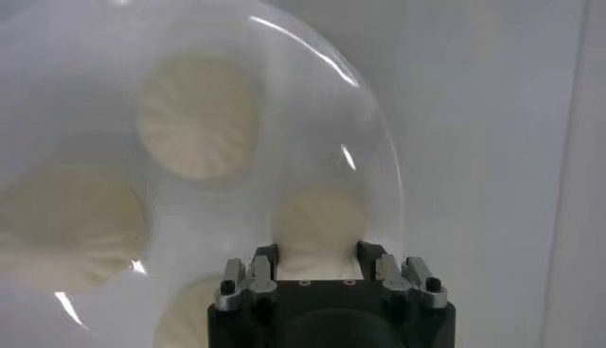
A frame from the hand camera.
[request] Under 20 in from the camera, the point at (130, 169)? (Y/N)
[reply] Y
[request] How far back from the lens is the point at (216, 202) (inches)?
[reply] 9.2
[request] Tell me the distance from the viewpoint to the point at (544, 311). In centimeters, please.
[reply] 34.0
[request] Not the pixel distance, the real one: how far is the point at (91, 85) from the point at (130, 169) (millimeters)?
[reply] 60
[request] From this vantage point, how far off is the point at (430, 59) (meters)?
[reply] 0.278
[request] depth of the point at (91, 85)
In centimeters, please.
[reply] 20.5
